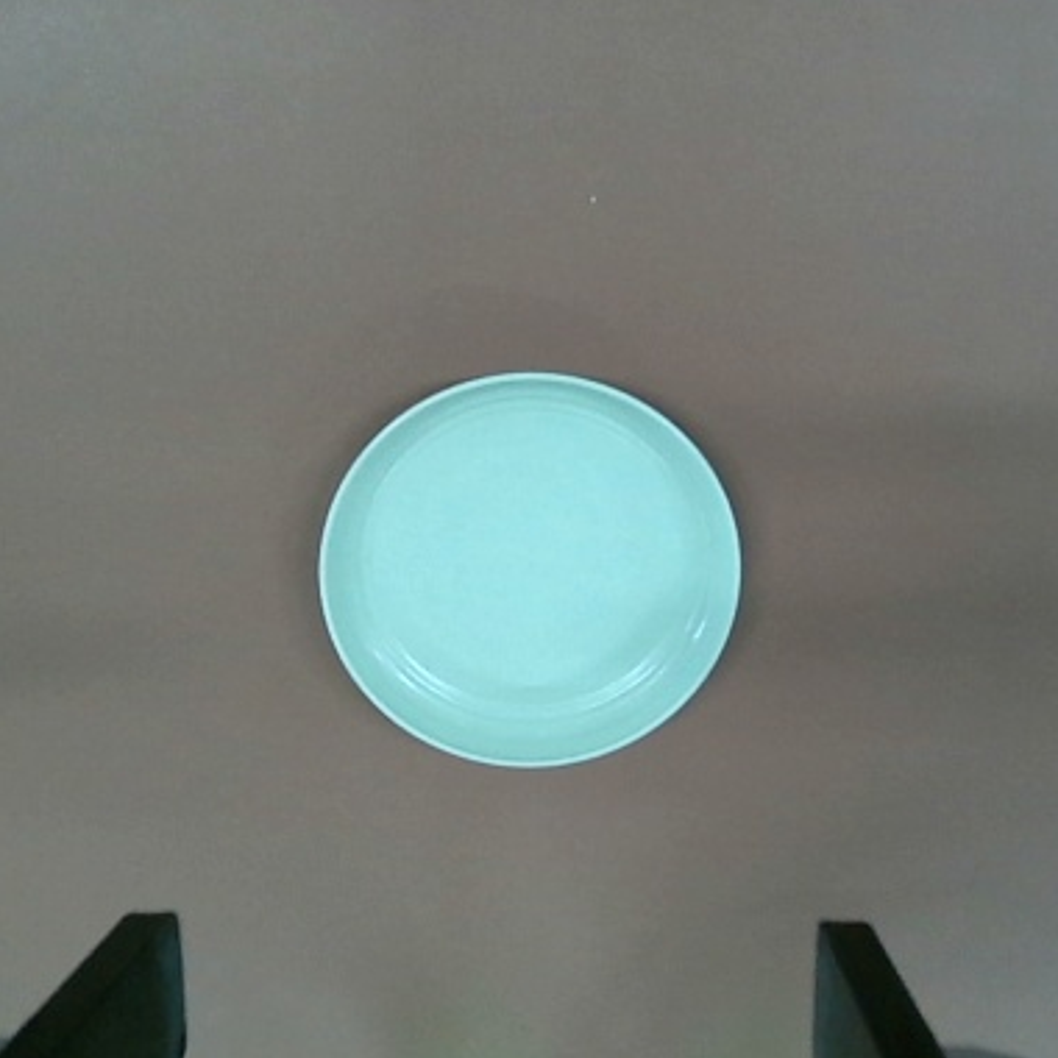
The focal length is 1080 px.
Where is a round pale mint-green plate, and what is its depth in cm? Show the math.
Location: (533, 547)
Endpoints: (321, 569), (739, 569)
Size in pixels = 739 - 321 = 418 px
True size ~ 19.7 cm
Distance from the camera = focal length * true size / size in pixels = 1080 * 19.7 / 418 = 50.9 cm
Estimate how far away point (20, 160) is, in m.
0.46
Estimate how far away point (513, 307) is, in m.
0.49
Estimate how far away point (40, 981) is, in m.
0.61
